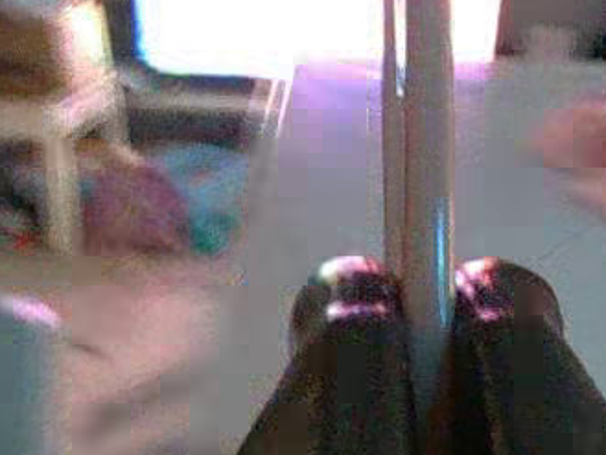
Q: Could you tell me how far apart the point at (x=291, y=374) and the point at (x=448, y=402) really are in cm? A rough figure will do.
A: That's roughly 2 cm.
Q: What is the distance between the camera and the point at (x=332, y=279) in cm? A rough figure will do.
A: Looks like 9 cm.
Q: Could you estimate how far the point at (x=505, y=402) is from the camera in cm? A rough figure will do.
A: About 6 cm from the camera.
